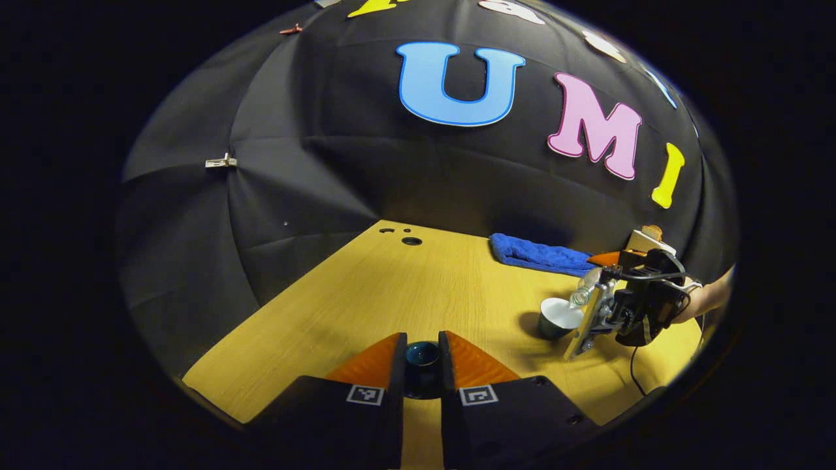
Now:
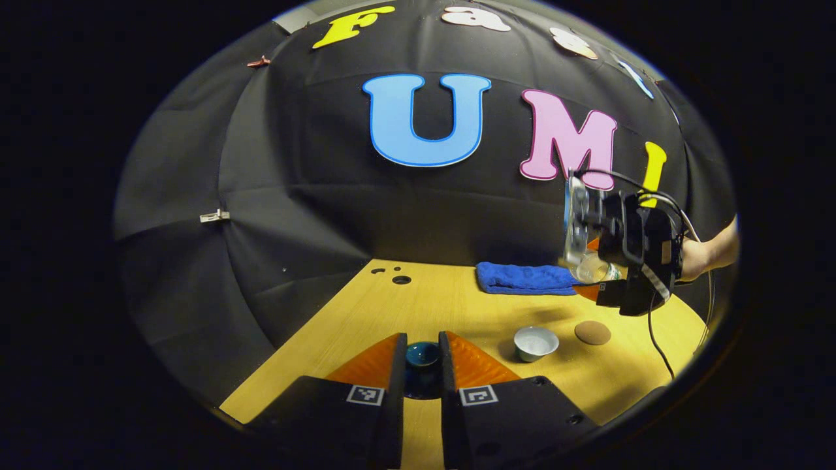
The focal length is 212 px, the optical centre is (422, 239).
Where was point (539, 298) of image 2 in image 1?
[555, 276]
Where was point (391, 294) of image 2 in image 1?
[399, 255]
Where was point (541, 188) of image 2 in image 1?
[566, 164]
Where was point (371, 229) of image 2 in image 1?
[385, 187]
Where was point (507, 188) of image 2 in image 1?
[532, 158]
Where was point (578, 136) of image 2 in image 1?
[606, 123]
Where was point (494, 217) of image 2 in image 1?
[516, 186]
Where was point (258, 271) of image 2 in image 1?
[257, 224]
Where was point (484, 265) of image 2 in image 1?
[499, 236]
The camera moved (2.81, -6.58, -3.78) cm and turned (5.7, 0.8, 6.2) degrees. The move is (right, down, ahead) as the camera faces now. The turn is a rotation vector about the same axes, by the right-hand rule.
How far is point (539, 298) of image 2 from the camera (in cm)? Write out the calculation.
In image 1: (555, 276)
Lens distortion: too large to triangulate
Estimated depth ≈ 49.6 cm
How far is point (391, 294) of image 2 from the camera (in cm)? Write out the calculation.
In image 1: (399, 255)
Lens distortion: too large to triangulate
Estimated depth ≈ 52.8 cm
